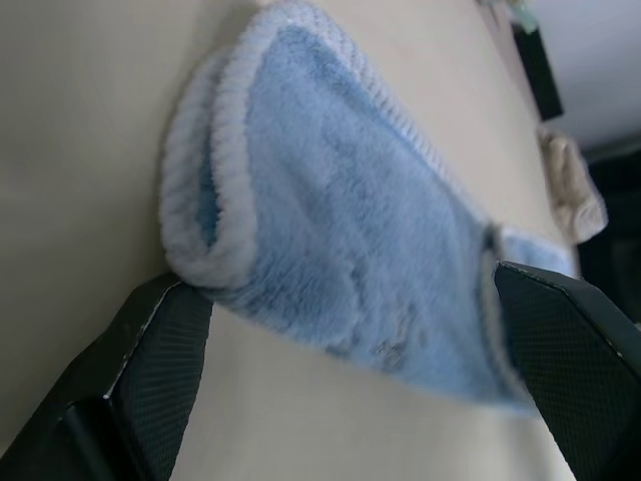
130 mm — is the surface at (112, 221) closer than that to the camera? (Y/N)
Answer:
Y
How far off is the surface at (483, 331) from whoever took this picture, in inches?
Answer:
About 8.1 in
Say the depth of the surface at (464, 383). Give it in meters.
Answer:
About 0.185 m
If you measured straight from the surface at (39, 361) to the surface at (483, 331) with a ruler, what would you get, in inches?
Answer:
About 7.6 in
